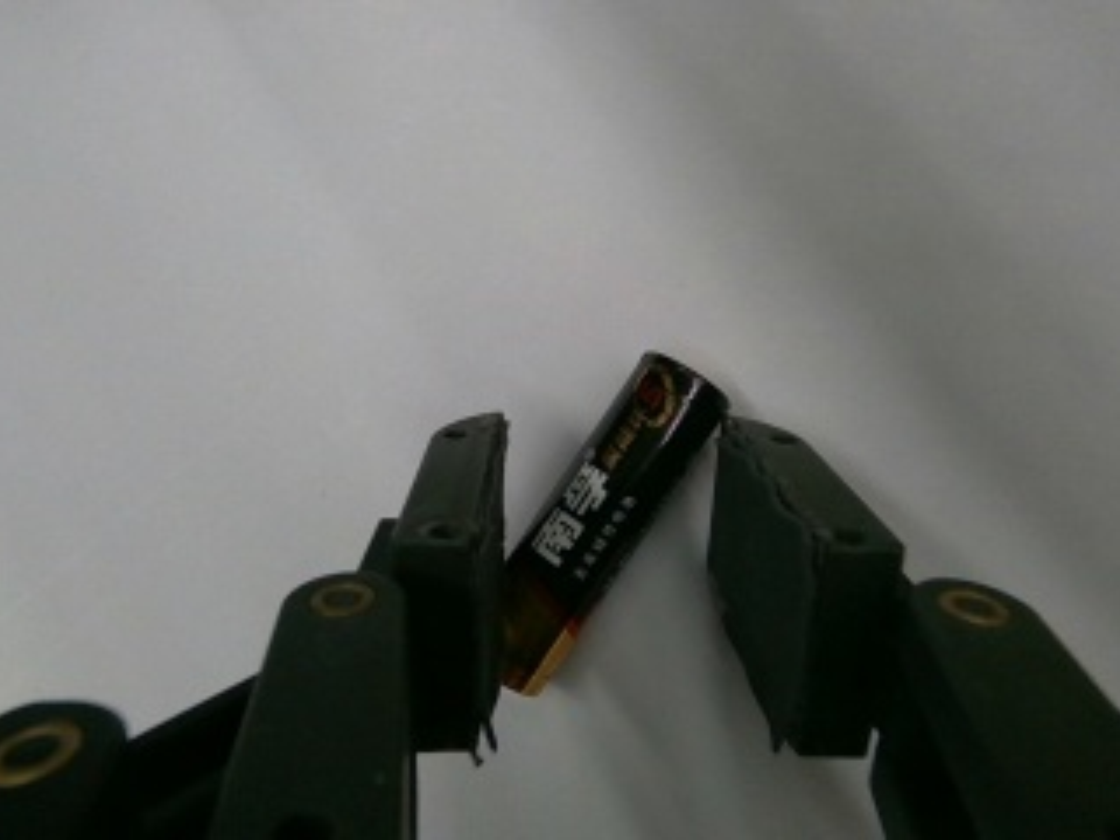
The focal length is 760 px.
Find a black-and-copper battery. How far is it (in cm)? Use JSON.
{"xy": [666, 411], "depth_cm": 10.2}
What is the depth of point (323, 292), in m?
0.126
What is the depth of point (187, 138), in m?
0.135
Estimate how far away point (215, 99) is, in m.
0.136
